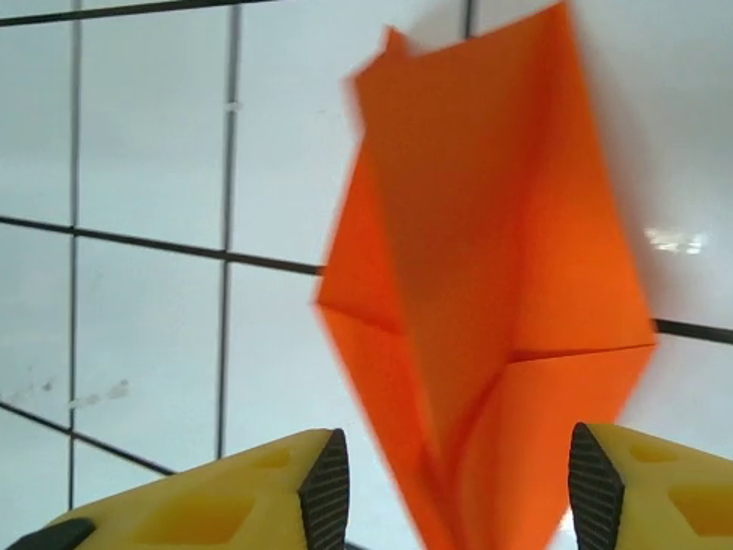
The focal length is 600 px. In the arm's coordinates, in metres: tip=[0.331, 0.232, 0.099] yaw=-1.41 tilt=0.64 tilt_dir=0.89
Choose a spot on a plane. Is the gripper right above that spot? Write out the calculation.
Plane: at (484, 322)
Spot straight below the gripper: (590, 354)
Error right in the image ≈ -0.024 m
Error up in the image ≈ 0.011 m
Image right, in the arm's axes = (cos(yaw), sin(yaw)) = (cos(-1.41), sin(-1.41)) = (0.160, -0.987)
Image up, in the arm's axes = (-sin(yaw), cos(yaw)) = (0.987, 0.160)
Move = error right × image right + error up × image up = -0.024 × (0.160, -0.987) + 0.011 × (0.987, 0.160) = (0.007, 0.025) m
Target = tip + move = (0.331, 0.232) + (0.007, 0.025) = (0.338, 0.257) m
Length of the move = √(0.007² + 0.025²) = 0.026 m
Lined up (within 0.02 m)? 0.026 ≥ 0.02, so no
